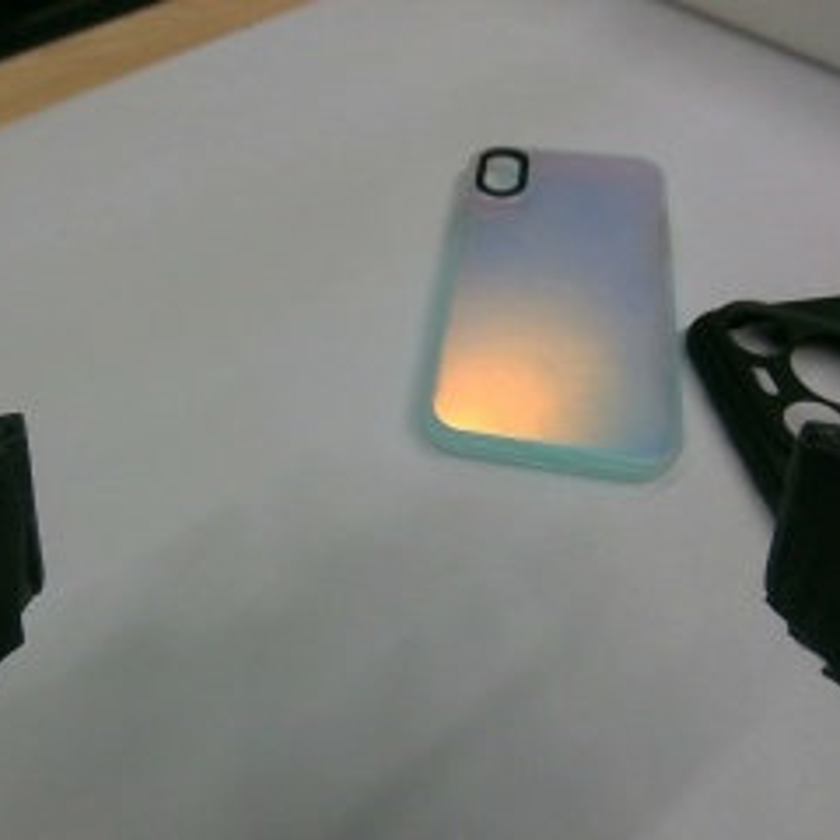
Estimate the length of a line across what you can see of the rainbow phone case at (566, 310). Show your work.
Physical span ≈ 7.9 cm
Endpoints: (439, 294), (675, 325)
Apparent span = √((675 - 439)² + (325 - 294)²) = 238 px
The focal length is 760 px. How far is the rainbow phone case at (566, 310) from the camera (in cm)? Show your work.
Depth = focal length · physical span / apparent span = 760 · 7.9 / 238 = 25.2 cm
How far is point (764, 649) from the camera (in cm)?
18.7
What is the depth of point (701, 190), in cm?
29.5
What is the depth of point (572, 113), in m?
0.330
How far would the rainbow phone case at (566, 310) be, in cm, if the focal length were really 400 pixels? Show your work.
Depth = focal length · physical span / apparent span = 400 · 7.9 / 238 = 13.3 cm
